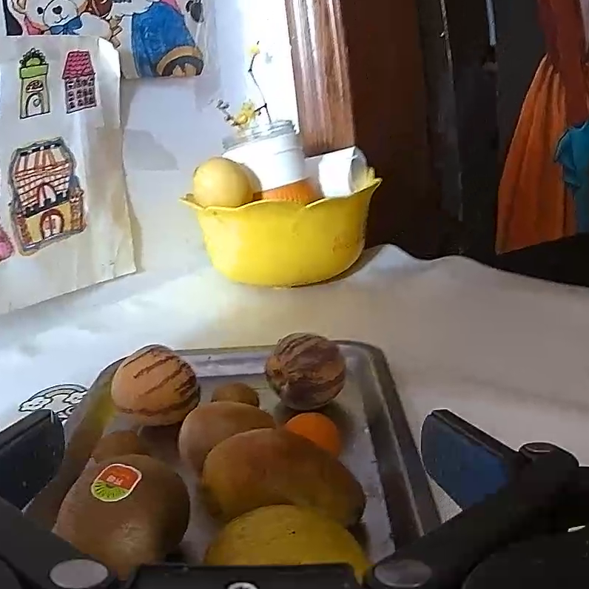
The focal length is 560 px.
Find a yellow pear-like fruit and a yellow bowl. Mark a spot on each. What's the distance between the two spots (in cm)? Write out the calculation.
Yellow pear-like fruit: pixel (221, 183), depth ≈ 50.9 cm
Yellow bowl: pixel (263, 243), depth ≈ 52.5 cm
Gap in the image plane ≈ 6.7 cm
Depth gap = 52.5 - 50.9 = 1.6 cm
Straight-line distance = √(gap in the image plane² + depth gap²) = √(6.7² + 1.6²) = 6.9 cm
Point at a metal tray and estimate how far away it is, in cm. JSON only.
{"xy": [382, 457], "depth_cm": 27.8}
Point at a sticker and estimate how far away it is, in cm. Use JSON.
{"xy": [115, 481], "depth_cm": 21.3}
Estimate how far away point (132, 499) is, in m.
0.207
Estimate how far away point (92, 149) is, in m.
0.541
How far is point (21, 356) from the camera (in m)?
0.470
